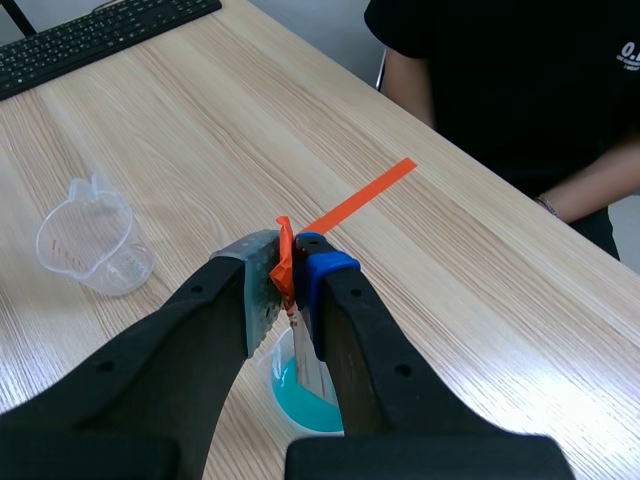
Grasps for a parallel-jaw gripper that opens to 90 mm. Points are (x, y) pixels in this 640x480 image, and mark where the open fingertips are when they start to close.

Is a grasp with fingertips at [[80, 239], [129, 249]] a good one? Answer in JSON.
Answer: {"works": false, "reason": "too_narrow"}

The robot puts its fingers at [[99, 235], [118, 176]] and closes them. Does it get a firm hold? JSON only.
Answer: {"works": true}

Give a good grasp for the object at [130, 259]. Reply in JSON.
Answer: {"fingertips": [[109, 247], [159, 257]]}

